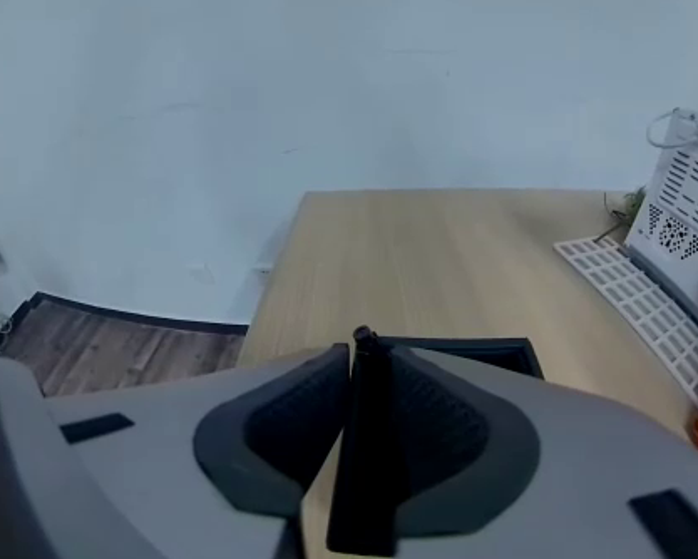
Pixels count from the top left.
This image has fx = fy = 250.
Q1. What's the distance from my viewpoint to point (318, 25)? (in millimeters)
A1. About 395 mm.

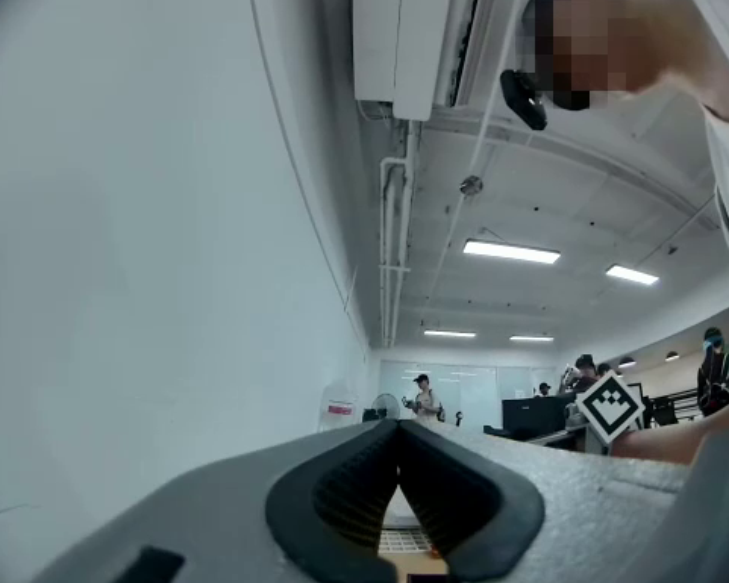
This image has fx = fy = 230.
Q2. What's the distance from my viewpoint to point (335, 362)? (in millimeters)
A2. About 2289 mm.

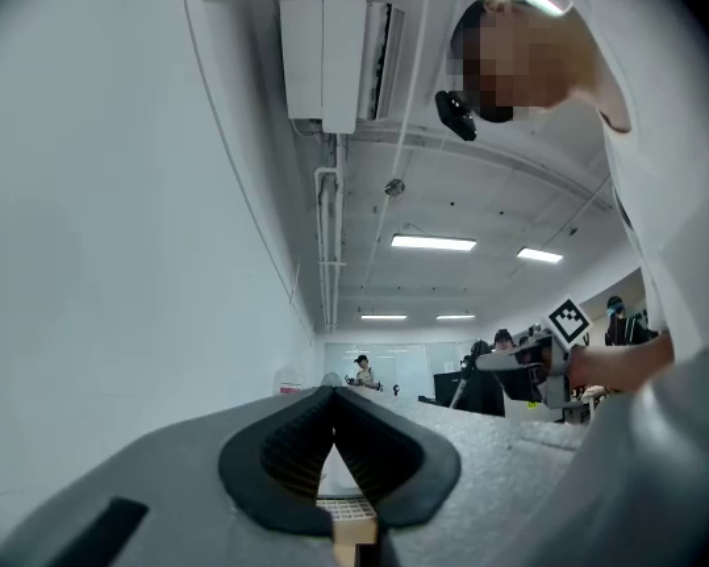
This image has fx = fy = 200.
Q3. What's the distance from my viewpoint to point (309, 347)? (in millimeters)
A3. About 4338 mm.

